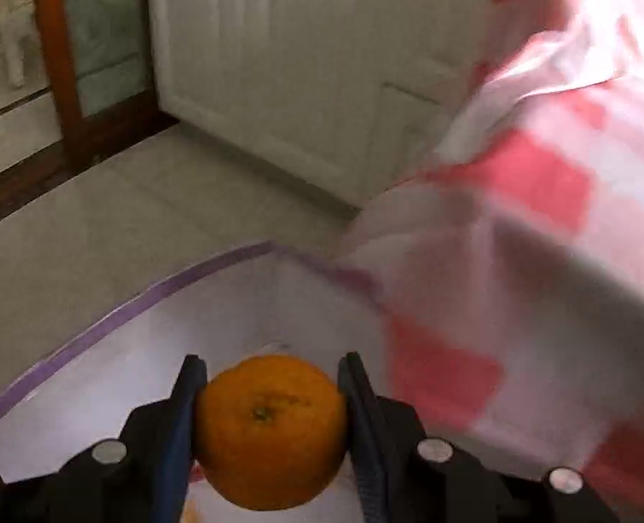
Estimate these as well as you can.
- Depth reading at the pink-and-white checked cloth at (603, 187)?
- 6.3 in
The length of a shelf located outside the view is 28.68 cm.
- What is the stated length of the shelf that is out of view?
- 28.68 cm.
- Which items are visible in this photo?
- The photo shows an orange fruit, black gripper jaws, a red-and-white checked cloth, a whitish item with a purple rim, pale cabinet-like panels, and a tiled floor.
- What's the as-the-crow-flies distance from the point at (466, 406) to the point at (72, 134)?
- 56.8 in
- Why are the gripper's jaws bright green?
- They are not green; they are black.
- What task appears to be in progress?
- Grasping and moving a fruit.
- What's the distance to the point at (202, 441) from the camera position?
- 3.7 in
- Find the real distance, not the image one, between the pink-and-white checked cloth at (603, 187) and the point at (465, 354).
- 3.7 in
